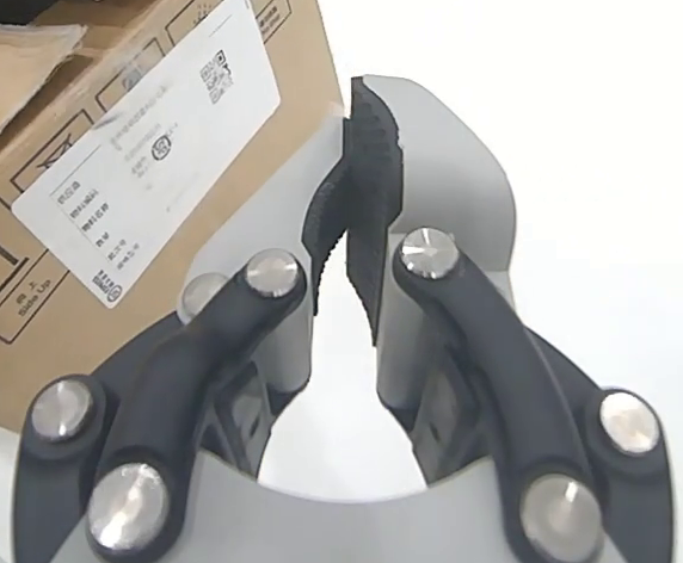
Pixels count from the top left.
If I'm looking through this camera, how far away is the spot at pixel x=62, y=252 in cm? ~21.2cm
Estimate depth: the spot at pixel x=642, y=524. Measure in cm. ~7.0cm
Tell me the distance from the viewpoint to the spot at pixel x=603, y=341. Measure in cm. ~27.8cm
